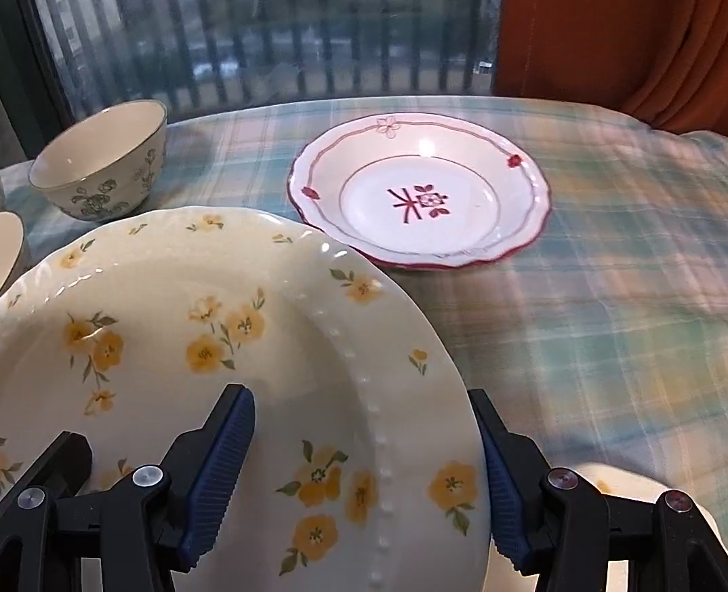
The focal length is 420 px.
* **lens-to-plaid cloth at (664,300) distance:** 238 mm
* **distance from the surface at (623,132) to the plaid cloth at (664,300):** 226 mm
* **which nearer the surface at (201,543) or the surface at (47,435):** the surface at (201,543)
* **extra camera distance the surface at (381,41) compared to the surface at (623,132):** 128 mm
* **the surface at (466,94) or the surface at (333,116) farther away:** the surface at (466,94)
